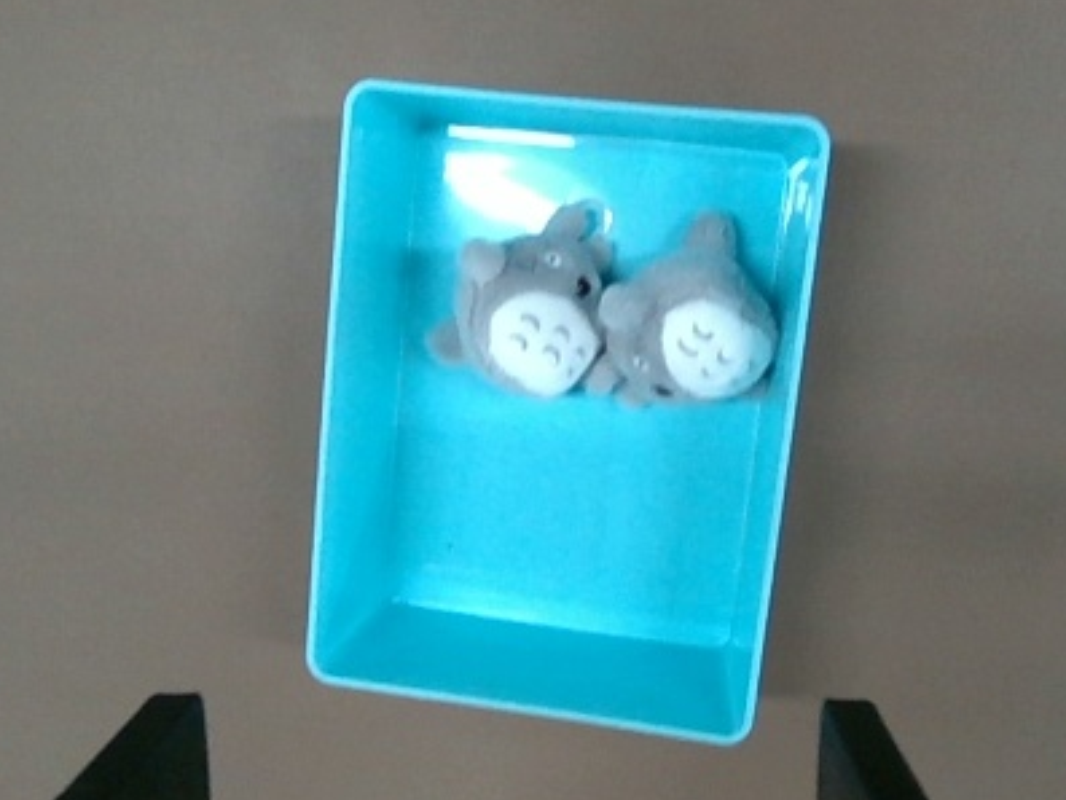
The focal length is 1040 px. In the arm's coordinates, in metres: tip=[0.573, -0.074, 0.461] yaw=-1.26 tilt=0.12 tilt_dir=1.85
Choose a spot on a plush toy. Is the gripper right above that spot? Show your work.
Plush toy: pixel (524, 328)
Where the gripper would land: (652, 403)
Error right in the image: about -0.063 m
Error up in the image: about 0.050 m
Image right, in the arm's axes = (cos(yaw), sin(yaw)) = (cos(-1.26), sin(-1.26)) = (0.306, -0.952)
Image up, in the arm's axes = (-sin(yaw), cos(yaw)) = (0.952, 0.306)
Move = error right * image right + error up * image up = -0.063 * (0.306, -0.952) + 0.050 * (0.952, 0.306) = (0.028, 0.075) m
New position = tip + move = (0.573, -0.074) + (0.028, 0.075) = (0.601, 0.001) m
Distance to move = sqrt(0.028^2 + 0.075^2) = 0.080 m
Lined up (within 0.02 m)? 0.080 >= 0.02, so no
